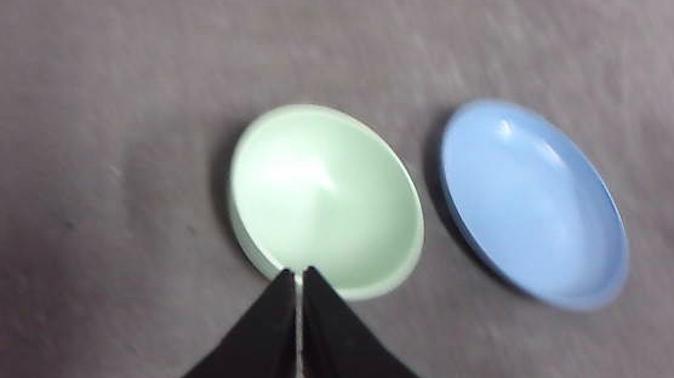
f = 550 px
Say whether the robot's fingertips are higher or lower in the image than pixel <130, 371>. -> higher
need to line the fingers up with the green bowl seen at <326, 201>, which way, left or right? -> right
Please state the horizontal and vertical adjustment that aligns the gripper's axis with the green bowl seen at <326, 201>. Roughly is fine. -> right 19 millimetres, down 105 millimetres
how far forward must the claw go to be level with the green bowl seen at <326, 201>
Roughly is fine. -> about 262 millimetres
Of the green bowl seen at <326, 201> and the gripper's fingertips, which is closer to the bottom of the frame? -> the gripper's fingertips
